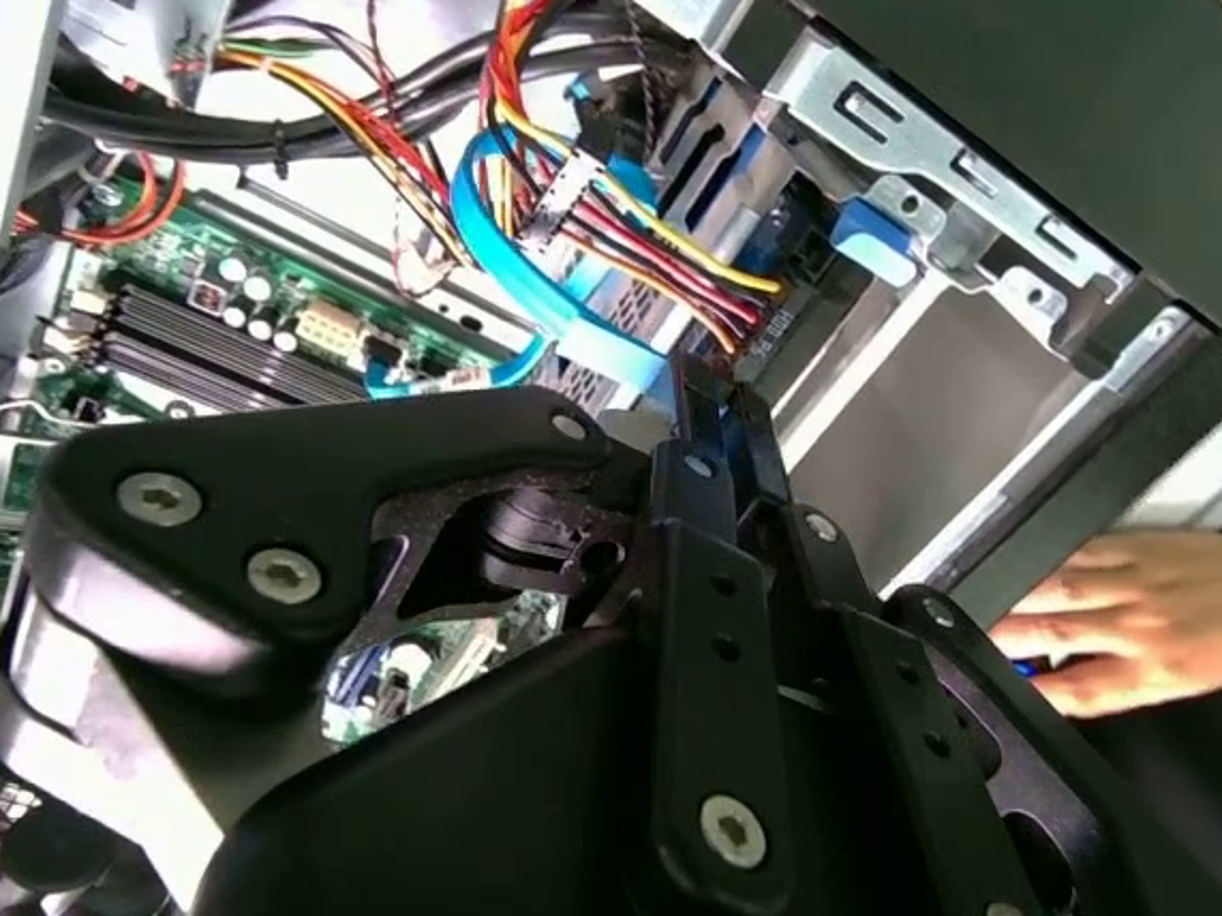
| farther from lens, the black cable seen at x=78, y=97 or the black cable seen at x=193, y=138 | The black cable seen at x=193, y=138 |
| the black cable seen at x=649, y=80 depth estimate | 25.8 cm |
